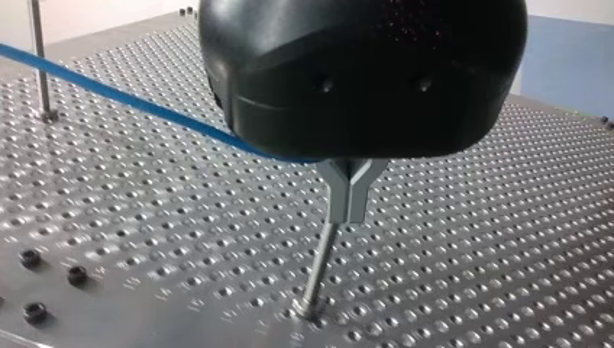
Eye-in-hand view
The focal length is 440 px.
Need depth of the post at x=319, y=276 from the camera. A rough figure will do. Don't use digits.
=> twenty-five centimetres
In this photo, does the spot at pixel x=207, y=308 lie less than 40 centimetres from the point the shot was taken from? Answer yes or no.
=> yes
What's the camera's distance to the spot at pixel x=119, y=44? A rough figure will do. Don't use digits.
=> sixty centimetres
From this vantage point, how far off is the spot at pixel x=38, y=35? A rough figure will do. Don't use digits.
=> thirty-six centimetres
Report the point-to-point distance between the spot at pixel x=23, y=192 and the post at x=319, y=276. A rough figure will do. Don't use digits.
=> twenty-one centimetres
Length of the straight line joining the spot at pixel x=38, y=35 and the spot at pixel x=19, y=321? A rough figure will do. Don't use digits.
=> twenty-five centimetres
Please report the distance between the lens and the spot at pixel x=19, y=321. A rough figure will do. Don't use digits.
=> twenty-two centimetres
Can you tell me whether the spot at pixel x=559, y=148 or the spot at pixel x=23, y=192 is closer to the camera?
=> the spot at pixel x=23, y=192
